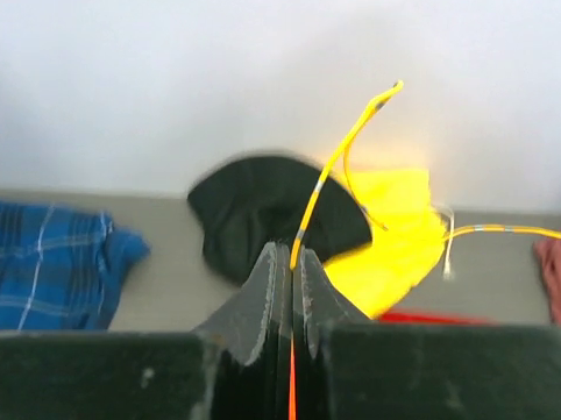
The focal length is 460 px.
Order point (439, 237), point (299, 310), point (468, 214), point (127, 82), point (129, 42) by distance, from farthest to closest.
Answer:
1. point (468, 214)
2. point (439, 237)
3. point (127, 82)
4. point (129, 42)
5. point (299, 310)

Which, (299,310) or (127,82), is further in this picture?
(127,82)

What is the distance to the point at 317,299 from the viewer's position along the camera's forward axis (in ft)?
0.314

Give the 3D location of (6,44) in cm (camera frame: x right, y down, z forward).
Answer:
(-34.3, -20.7, 57.8)

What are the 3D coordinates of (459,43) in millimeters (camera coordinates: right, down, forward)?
(236, -220, 587)

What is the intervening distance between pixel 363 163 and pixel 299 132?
0.129 metres

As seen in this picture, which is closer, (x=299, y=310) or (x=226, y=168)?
(x=299, y=310)

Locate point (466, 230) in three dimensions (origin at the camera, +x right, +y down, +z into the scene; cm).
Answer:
(34.2, 3.9, 82.6)

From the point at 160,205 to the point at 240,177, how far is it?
0.168 metres

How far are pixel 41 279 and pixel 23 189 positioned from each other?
0.712ft

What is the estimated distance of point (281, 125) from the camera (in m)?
0.688

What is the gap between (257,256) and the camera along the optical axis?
666 mm

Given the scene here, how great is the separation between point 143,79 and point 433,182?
1.647 feet

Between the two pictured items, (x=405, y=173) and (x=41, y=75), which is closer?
(x=41, y=75)

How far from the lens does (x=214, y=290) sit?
699mm

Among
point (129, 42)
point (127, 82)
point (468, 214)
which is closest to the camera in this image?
point (129, 42)

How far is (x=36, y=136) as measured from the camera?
2.280ft

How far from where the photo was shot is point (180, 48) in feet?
1.927

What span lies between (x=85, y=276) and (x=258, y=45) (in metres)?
0.402

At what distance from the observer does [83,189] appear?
2.578 feet

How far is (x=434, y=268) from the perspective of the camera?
0.765 m

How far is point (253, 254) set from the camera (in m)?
0.666

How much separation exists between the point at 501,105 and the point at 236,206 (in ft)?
1.393
